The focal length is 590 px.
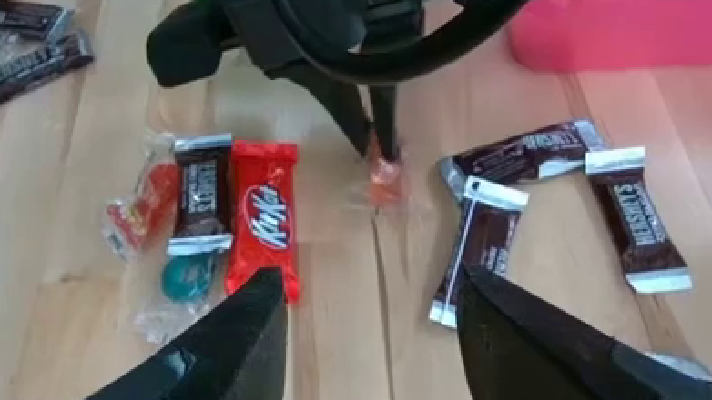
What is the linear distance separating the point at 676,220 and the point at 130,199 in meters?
0.289

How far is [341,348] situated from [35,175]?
0.205m

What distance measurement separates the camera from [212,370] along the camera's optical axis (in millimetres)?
66

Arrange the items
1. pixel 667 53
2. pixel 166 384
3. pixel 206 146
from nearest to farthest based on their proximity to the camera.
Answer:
pixel 166 384
pixel 206 146
pixel 667 53

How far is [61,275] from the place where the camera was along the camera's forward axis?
30.0cm

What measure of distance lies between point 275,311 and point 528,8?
28.3 cm

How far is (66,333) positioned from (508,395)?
0.855 feet

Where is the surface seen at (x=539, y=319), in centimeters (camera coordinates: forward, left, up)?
(8.4, -2.6, -1.7)

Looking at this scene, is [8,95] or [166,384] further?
[8,95]

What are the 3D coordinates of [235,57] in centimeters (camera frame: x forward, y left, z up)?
(37.6, 7.7, 9.2)

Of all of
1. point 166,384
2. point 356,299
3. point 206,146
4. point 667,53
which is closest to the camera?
point 166,384

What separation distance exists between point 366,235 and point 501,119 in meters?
0.108

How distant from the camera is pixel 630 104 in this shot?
1.139 ft

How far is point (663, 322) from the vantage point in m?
0.281

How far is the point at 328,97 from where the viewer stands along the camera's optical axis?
29.8 cm

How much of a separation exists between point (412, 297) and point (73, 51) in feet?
0.876

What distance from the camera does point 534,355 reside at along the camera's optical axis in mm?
78

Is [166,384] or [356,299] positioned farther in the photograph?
[356,299]

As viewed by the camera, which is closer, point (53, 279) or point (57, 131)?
point (53, 279)

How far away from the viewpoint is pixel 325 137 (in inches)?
13.44

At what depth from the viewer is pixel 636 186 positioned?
1.017ft

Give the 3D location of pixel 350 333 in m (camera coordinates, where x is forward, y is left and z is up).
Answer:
(0.282, 0.003, -0.064)

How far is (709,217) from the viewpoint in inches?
12.15
